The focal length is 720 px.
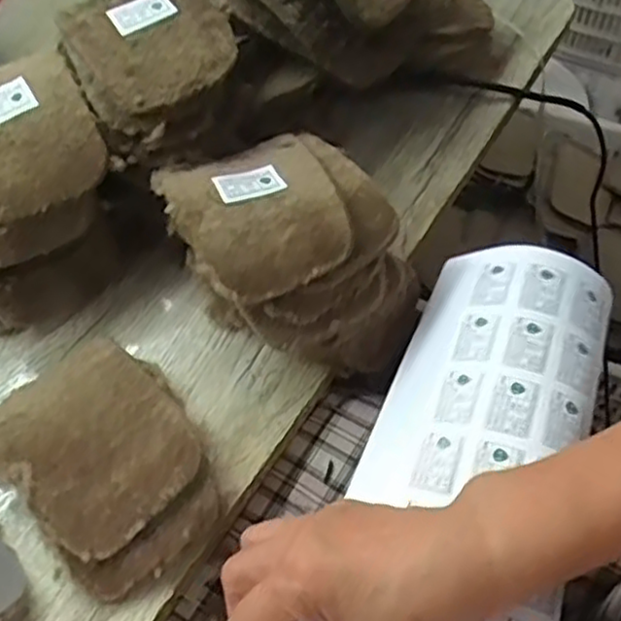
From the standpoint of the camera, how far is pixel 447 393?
40.6cm

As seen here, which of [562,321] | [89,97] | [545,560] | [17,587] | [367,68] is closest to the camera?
[545,560]

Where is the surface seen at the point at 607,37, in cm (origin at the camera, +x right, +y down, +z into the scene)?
(56.8, -52.2, 136.4)

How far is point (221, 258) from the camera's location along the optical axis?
0.414 m

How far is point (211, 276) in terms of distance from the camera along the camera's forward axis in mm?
412

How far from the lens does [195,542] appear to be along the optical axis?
38.2 cm

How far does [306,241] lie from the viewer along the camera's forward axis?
0.413 meters

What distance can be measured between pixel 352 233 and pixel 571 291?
0.136 m

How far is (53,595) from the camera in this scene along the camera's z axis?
0.381 m

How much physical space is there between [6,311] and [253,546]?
0.229 m

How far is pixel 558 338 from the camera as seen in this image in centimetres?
40.9

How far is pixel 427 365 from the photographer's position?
1.391 ft

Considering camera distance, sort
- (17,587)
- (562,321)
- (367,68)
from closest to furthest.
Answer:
(17,587), (562,321), (367,68)

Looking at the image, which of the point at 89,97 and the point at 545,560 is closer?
the point at 545,560

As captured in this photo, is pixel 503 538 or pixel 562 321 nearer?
pixel 503 538

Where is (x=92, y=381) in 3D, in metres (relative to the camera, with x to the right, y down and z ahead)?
(-0.129, 0.042, 0.434)

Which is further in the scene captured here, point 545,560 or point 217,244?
point 217,244

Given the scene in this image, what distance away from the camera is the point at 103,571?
374 millimetres

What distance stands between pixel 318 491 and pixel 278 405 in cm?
5.6

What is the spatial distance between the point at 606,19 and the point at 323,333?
1.216 metres

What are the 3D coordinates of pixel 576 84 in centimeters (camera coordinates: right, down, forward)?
(52.2, -44.4, 140.1)

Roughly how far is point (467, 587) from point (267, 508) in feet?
0.524

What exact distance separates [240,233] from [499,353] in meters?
0.163
